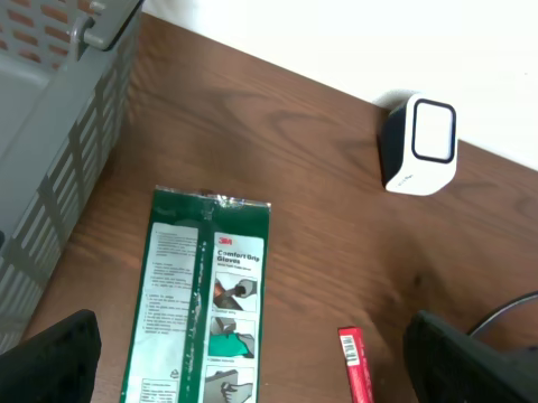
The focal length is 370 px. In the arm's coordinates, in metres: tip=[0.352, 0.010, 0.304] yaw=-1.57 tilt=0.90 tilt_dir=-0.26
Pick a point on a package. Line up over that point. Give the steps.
Package: pixel (193, 362)
Where the gripper would land: (152, 350)
Gap right in the picture ≈ 0.043 m
Gap up in the picture ≈ -0.010 m
Picture right, in the arm's axes = (cos(yaw), sin(yaw)) = (cos(-1.57), sin(-1.57)) = (0.001, -1.000)
Picture up, in the arm's axes = (-sin(yaw), cos(yaw)) = (1.000, 0.001)
Move = gap right * picture right + gap up * picture up = 0.043 * (0.001, -1.000) + (-0.010) * (1.000, 0.001) = (-0.010, -0.043) m
Goal = tip + move = (0.352, 0.010) + (-0.010, -0.043) = (0.342, -0.033) m
Length of the move = sqrt((-0.010)^2 + (-0.043)^2) = 0.044 m
Lined up before the move (within 0.02 m)? 0.044 >= 0.02, so no
